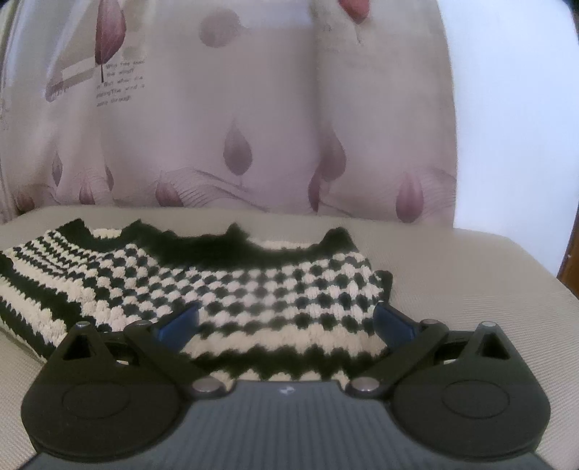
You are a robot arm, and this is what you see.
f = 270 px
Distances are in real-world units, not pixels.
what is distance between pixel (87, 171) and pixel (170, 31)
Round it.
13 in
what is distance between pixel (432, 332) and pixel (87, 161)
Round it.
25 in
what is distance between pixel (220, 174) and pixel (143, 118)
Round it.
7 in
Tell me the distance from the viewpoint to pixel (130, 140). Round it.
16 in
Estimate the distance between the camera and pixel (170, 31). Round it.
13 in
